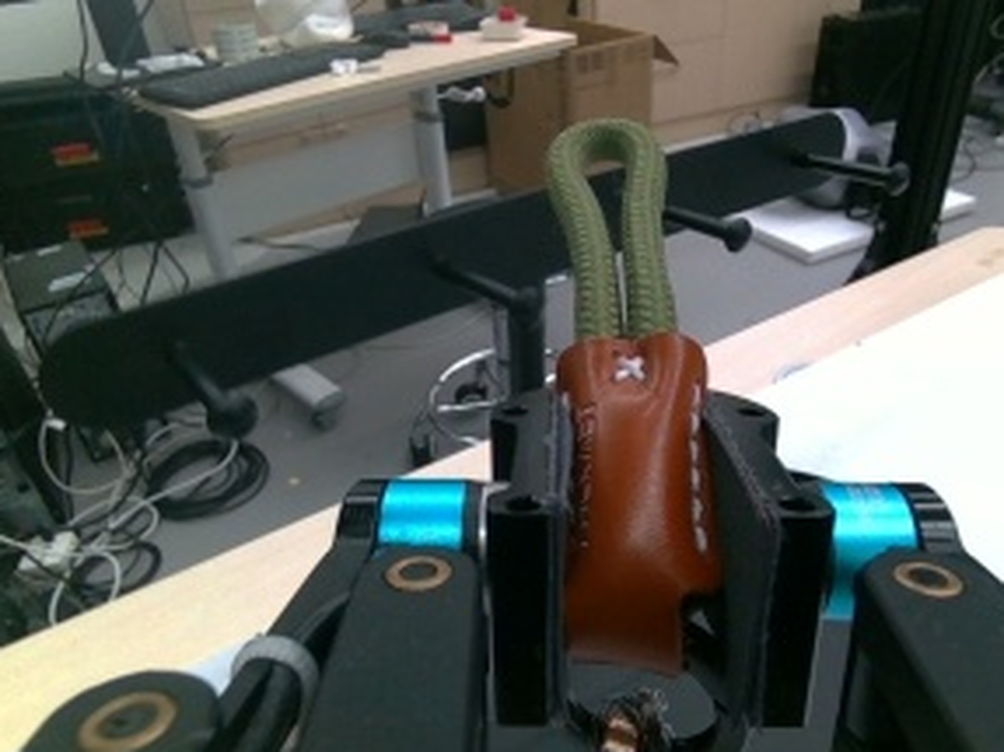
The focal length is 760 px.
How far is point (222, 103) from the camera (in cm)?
119.4
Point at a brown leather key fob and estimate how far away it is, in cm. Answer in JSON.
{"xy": [634, 508], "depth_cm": 9.0}
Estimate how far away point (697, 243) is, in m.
2.324
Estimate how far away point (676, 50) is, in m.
2.737
